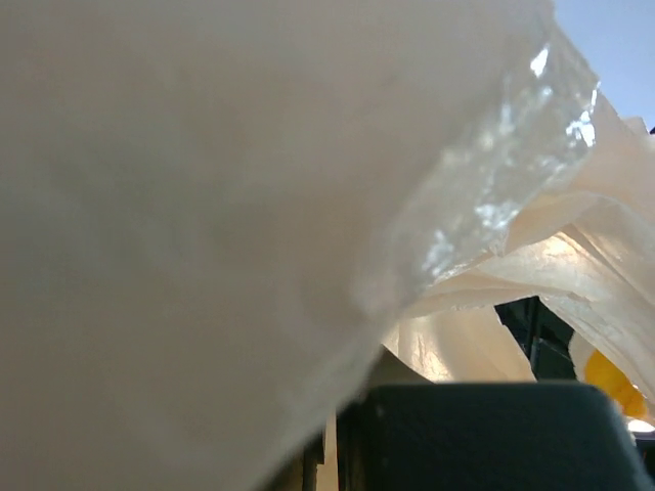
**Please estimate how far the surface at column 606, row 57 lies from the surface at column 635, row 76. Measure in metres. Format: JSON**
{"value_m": 0.078}

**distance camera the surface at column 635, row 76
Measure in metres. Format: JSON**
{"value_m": 0.700}

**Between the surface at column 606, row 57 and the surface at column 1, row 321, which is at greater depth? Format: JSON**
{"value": "surface at column 606, row 57"}

